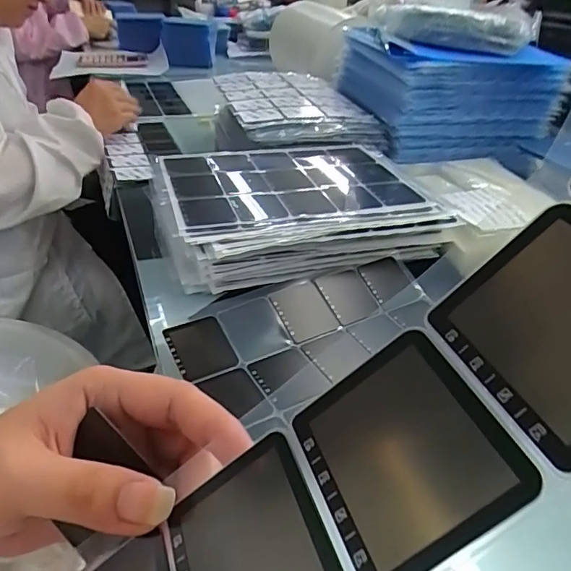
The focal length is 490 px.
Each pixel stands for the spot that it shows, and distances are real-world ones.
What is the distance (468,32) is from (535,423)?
65.3 centimetres

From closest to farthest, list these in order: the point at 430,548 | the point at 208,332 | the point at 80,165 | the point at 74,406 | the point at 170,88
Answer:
the point at 430,548 < the point at 74,406 < the point at 208,332 < the point at 80,165 < the point at 170,88

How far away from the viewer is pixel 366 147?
0.675 metres

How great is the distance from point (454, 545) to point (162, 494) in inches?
3.61

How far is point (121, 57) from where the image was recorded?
1.275 meters

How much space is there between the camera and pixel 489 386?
125mm

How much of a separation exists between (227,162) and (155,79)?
69.1 centimetres

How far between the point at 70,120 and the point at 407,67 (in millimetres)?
475

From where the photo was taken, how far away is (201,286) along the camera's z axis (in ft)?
1.566

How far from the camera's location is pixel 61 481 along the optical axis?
0.538ft

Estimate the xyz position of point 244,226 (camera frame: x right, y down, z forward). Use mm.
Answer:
(-38, -56, 460)

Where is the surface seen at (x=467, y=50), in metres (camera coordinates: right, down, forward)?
(0.238, -0.308, 0.639)

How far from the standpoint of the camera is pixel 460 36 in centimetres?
63.0

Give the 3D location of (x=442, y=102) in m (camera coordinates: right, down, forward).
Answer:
(0.210, -0.244, 0.650)

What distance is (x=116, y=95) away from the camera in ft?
2.581

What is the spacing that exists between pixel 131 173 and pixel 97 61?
2.193 ft

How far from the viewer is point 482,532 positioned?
11.0 cm

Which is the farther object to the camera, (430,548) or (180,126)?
(180,126)

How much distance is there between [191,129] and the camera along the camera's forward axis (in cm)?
93.3

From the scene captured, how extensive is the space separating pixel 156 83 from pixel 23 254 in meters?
0.549

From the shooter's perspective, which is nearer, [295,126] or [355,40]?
[295,126]

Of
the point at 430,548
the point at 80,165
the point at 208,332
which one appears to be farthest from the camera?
the point at 80,165

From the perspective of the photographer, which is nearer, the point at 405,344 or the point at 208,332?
the point at 405,344
